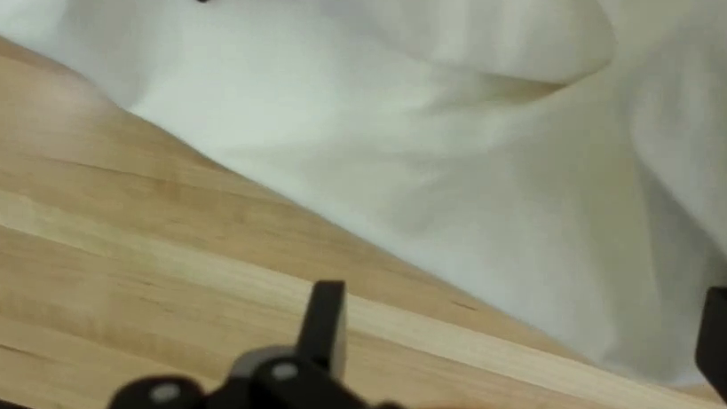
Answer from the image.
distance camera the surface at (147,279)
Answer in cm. 36.9
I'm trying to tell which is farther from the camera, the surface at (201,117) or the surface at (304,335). surface at (201,117)
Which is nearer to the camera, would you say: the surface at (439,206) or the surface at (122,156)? surface at (439,206)
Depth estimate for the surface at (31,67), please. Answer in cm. 30.2
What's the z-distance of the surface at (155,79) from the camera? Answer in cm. 27.3
